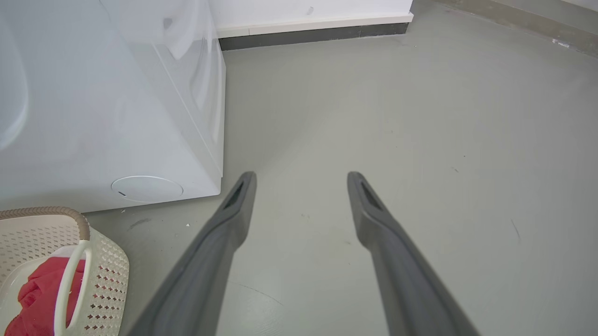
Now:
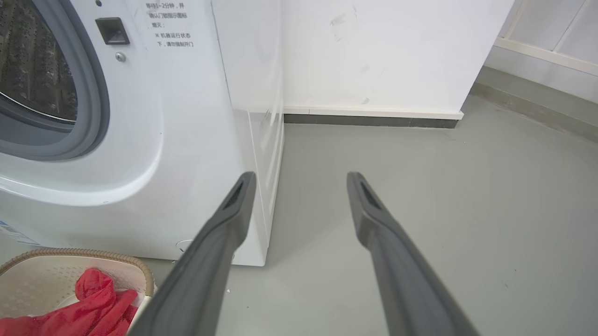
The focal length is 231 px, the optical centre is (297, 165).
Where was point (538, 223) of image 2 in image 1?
[485, 114]
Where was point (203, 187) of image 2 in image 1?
[101, 102]
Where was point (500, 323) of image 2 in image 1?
[450, 205]
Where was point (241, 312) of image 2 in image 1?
hidden
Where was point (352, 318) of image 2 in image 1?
[315, 225]
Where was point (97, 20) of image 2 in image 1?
out of view
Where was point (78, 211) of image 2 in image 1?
out of view
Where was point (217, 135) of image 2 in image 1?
[80, 14]
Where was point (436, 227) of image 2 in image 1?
[389, 132]
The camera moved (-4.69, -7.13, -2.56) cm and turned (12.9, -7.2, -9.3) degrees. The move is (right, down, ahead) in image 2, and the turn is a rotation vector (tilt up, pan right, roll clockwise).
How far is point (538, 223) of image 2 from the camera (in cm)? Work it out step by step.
Same point in image 1: (485, 114)
Lens distortion: too large to triangulate
Estimated depth ≈ 58.9 cm
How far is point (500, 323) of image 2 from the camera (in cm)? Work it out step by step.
Same point in image 1: (450, 205)
Lens distortion: too large to triangulate
Estimated depth ≈ 43.0 cm
